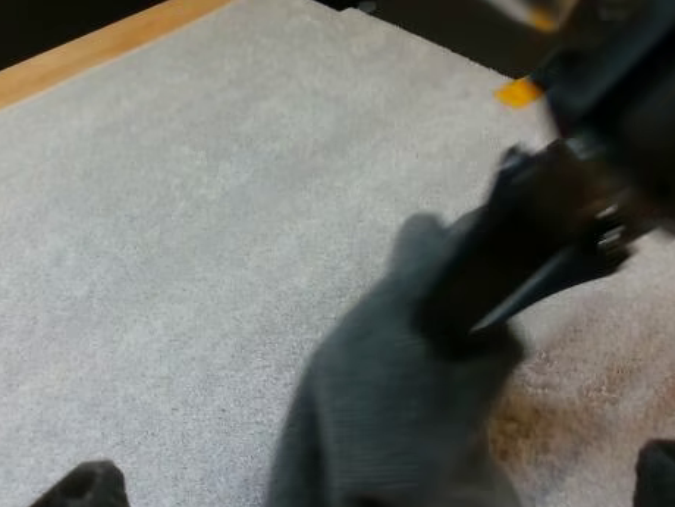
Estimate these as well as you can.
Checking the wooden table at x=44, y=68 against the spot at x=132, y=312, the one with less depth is the spot at x=132, y=312.
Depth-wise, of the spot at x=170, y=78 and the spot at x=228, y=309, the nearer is the spot at x=228, y=309.
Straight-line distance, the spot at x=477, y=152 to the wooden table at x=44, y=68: 0.354 m.
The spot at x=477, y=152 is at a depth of 0.683 m.
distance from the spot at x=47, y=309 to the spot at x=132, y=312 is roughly 0.050 m
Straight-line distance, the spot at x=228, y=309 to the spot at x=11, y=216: 0.169 m.
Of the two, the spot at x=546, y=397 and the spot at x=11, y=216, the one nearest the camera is the spot at x=546, y=397.
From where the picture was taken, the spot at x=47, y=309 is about 0.540 m away.
